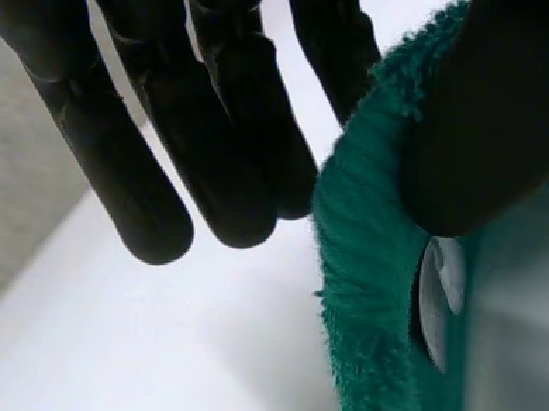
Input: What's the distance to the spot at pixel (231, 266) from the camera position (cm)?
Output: Maybe 30.5 centimeters.
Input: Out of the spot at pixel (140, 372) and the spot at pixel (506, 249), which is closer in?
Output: It's the spot at pixel (506, 249).
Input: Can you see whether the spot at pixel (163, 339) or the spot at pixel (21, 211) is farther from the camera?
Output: The spot at pixel (21, 211), it's more distant.
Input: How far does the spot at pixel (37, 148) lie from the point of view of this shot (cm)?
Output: Depth: 62.0 centimeters.
